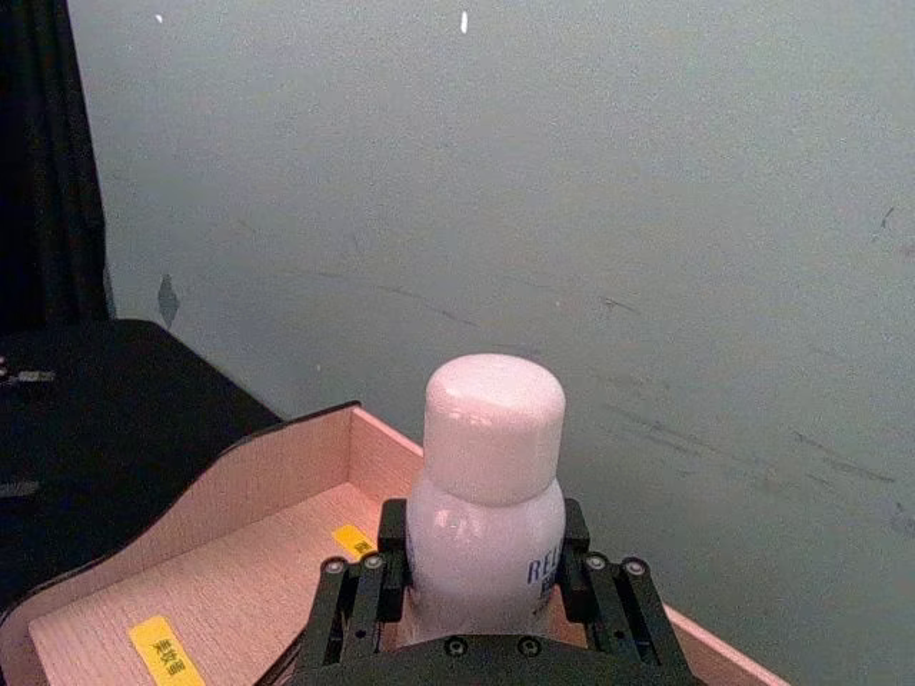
Q: Compute the depth of the round cap in camera coordinates. Answer in cm. Just the number.
A: 12.1
Q: The round cap: how wide (cm)? Just the number.
A: 3.1
